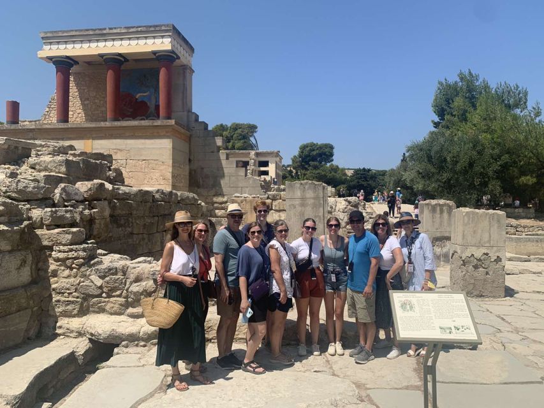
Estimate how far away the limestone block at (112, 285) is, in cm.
459.8
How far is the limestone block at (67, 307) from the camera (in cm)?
460.5
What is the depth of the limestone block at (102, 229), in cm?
580.9
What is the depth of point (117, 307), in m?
4.574
